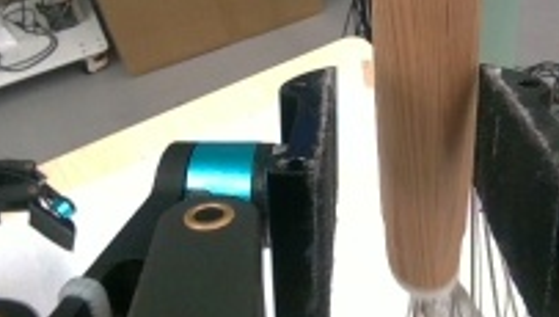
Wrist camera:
is the point at (45, 73) further away than 1 meter from cam
Answer yes or no.

yes

Is the point at (133, 73) less than 0.9 meters from the camera? Answer yes or no.

no

distance from camera to the point at (353, 301) in metres? A rough figure will do. Answer in a sentence.

The photo places the point at (353, 301) at a depth of 0.5 meters.

Q: distance between the point at (232, 12) and the point at (28, 197) in metres? A rough figure will do. Answer in a sentence.

The distance separating the point at (232, 12) and the point at (28, 197) is roughly 1.7 meters.

How far back from the lens is the point at (28, 197) in metres? A rough figure will do. Answer in a sentence.

In this image, the depth of the point at (28, 197) is roughly 0.5 meters.

